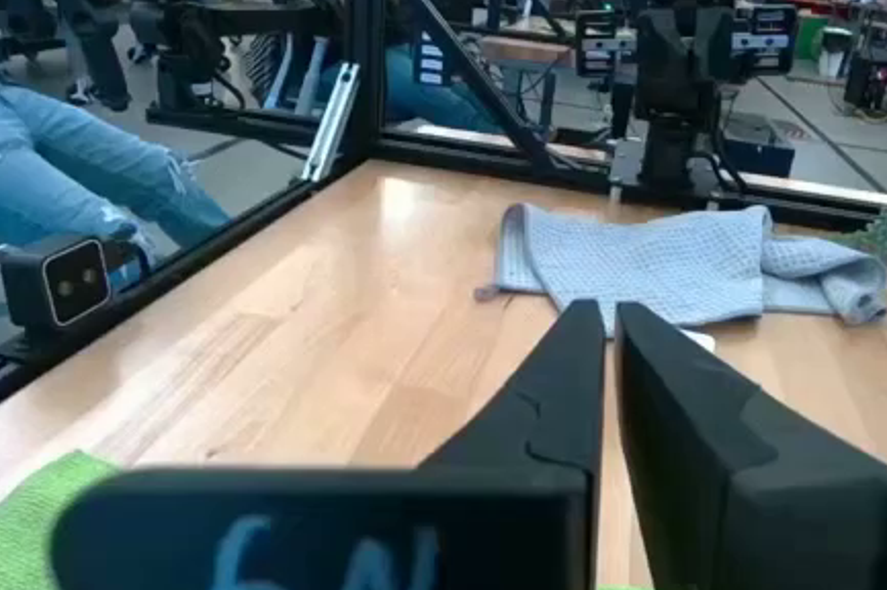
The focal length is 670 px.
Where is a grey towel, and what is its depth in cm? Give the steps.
Location: (699, 263)
Edge pixels: (496, 267), (885, 271)
Apparent span = √((885 − 496)² + (271 − 267)²) = 389 px
Physical span ≈ 32.8 cm
Depth = focal length × physical span / apparent span = 670 × 32.8 / 389 = 56.5 cm
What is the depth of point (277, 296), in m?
0.476
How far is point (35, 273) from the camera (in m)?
0.368
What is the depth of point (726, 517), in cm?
5.5
